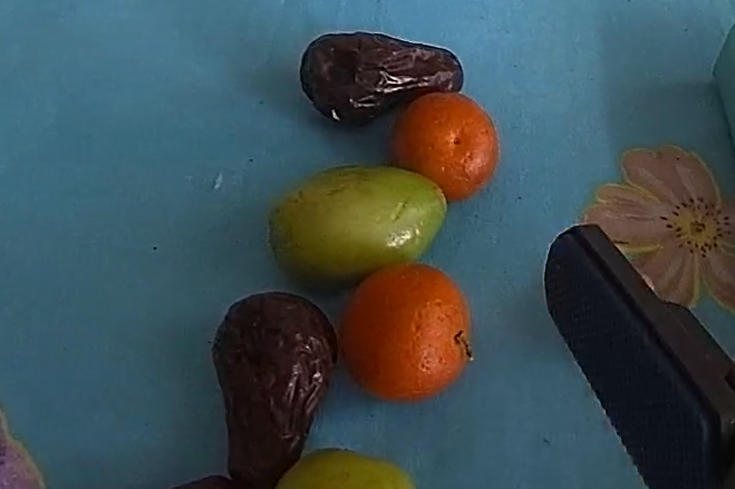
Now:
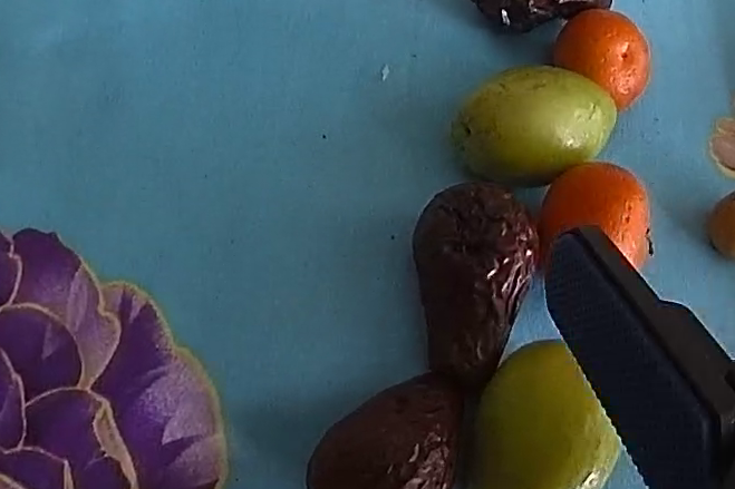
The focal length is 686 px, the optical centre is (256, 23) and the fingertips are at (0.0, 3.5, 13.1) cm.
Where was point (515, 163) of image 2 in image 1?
[318, 268]
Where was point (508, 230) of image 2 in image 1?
[284, 341]
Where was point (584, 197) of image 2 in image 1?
[379, 303]
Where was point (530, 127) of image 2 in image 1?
[327, 234]
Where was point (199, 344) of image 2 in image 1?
[30, 438]
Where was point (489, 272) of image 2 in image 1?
[266, 383]
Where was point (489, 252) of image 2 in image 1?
[266, 364]
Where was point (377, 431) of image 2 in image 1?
out of view
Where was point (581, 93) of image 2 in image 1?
[389, 192]
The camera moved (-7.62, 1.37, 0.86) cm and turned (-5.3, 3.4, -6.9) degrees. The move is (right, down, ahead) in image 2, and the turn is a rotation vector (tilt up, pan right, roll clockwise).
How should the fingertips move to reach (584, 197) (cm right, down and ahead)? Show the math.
Match in image 1: (379, 303)
Lens distortion: too large to triangulate
Estimated depth ~ 16.6 cm
Right of the camera ~ 8.9 cm
Down from the camera ~ 4.7 cm
Offset = (right, down, depth) - fingertips = (8.9, 4.7, 16.6) - (0.0, 3.5, 13.1) = (8.9, 1.2, 3.5) cm
Would the fingertips close on that exact spot? no
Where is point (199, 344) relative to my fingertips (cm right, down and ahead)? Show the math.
Match in image 1: (30, 438)
Lens distortion: too large to triangulate
Estimated depth ~ 16.7 cm
Right of the camera ~ -1.5 cm
Down from the camera ~ 8.5 cm
Offset = (right, down, depth) - fingertips = (-1.5, 8.5, 16.7) - (0.0, 3.5, 13.1) = (-1.5, 5.0, 3.6) cm
Would the fingertips close on that exact spot? no
